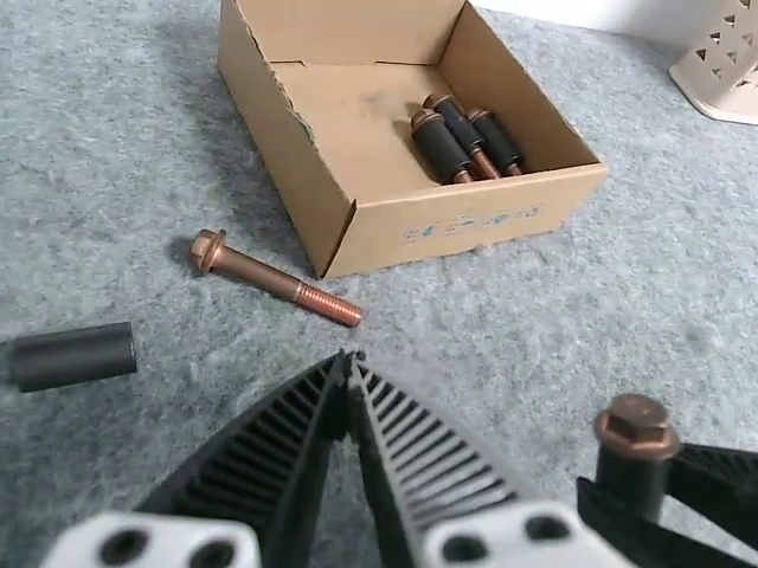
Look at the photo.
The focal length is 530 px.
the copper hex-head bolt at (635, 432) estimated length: 3cm
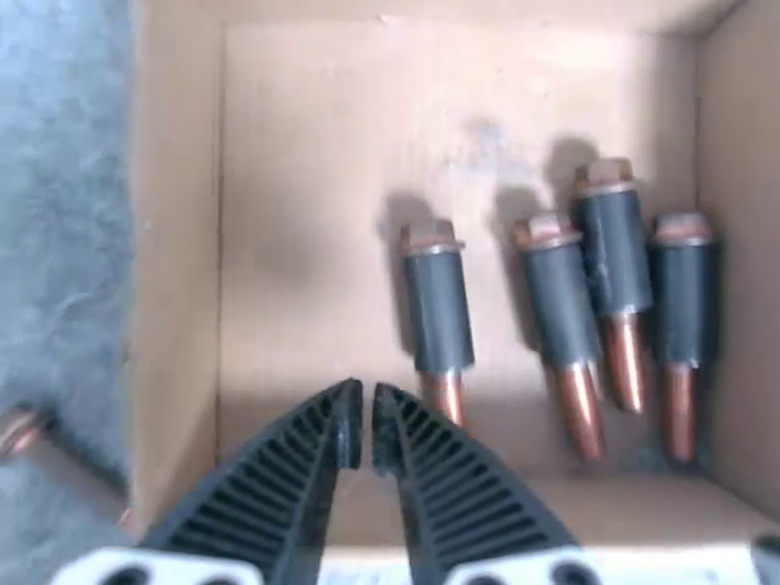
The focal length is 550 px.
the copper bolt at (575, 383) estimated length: 3cm
